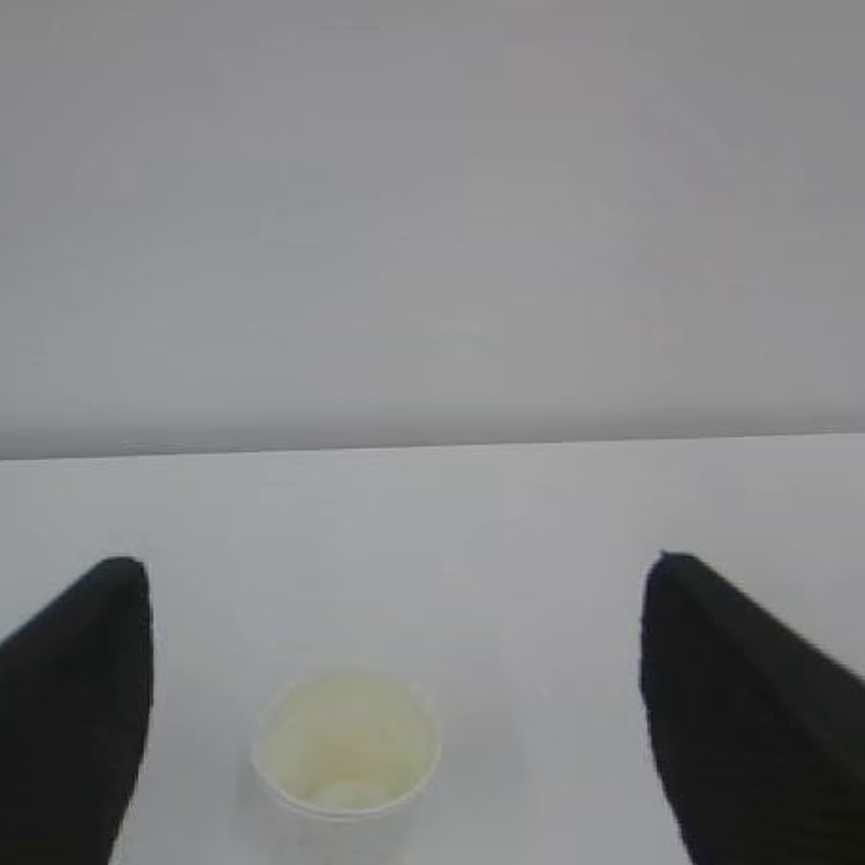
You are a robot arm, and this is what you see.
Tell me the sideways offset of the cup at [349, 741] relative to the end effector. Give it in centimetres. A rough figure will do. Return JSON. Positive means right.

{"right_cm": -2}

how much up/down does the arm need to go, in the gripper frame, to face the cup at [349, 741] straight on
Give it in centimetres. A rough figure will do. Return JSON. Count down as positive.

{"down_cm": 23}

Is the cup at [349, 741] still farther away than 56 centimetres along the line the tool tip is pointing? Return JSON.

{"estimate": false}

